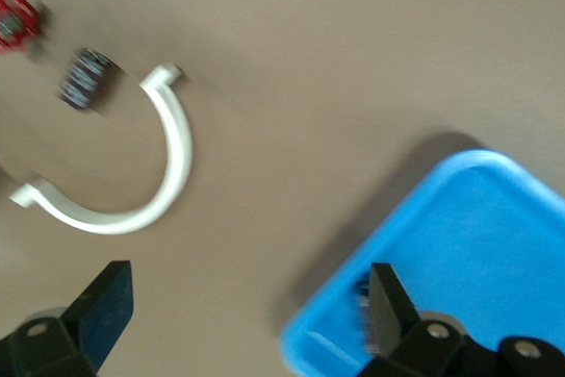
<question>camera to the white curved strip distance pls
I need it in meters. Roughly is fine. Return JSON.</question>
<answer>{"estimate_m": 0.37}</answer>
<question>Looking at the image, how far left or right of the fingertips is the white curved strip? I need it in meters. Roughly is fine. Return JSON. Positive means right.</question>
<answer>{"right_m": -0.21}</answer>
